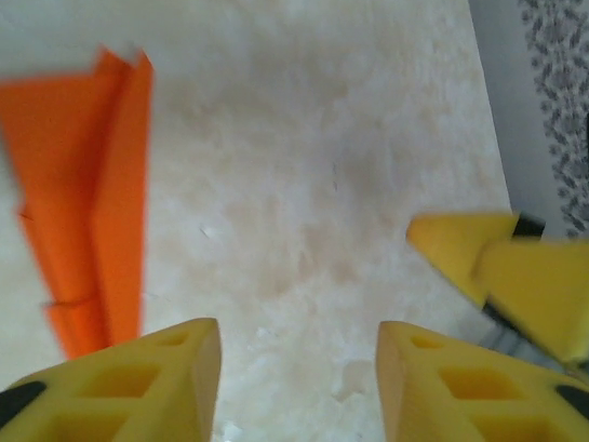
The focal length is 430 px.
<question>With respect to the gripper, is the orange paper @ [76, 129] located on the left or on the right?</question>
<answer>Left</answer>
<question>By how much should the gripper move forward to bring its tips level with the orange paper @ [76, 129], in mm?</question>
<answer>122 millimetres</answer>
